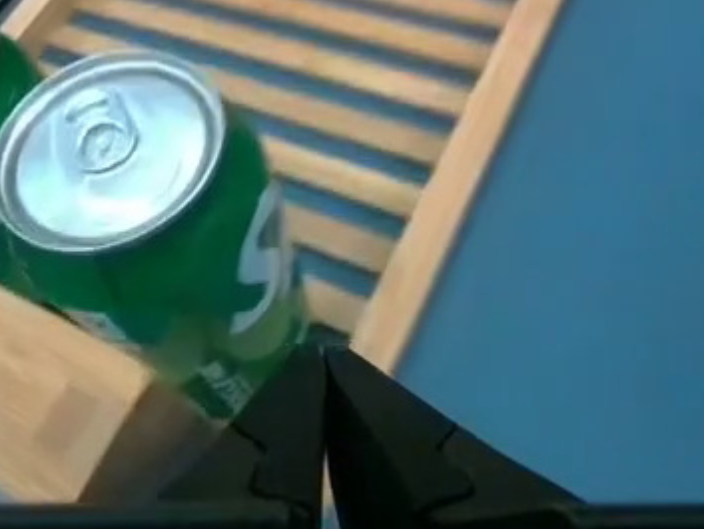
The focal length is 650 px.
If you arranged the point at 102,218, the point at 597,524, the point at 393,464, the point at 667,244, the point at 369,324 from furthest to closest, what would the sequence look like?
the point at 667,244
the point at 369,324
the point at 102,218
the point at 393,464
the point at 597,524

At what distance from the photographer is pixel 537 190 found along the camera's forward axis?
0.27m

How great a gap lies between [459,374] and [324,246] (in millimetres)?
71

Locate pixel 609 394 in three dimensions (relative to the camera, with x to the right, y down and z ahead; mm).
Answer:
(87, 45, 236)

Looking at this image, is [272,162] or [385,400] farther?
[272,162]

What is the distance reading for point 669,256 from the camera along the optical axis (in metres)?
0.26

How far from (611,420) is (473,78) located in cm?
15.6

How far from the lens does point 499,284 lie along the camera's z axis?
25.6 centimetres

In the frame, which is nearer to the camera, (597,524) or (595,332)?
(597,524)

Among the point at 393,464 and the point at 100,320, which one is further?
the point at 100,320

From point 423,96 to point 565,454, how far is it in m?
0.16

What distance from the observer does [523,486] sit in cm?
6.4

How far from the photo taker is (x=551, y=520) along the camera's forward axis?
3.9 centimetres

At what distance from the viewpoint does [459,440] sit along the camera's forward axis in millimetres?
74

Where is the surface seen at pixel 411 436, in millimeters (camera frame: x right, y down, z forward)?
(6, 19, 74)

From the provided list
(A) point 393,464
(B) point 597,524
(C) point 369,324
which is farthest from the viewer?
(C) point 369,324

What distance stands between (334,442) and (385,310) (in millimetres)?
143

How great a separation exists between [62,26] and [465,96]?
209 millimetres

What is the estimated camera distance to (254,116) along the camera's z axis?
0.29 metres

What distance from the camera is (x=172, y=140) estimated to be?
120 mm

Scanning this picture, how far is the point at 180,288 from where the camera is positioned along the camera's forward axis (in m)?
0.12

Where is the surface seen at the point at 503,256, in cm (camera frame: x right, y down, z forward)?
(5.7, -0.3, 26.1)

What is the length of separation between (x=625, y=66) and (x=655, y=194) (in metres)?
0.07
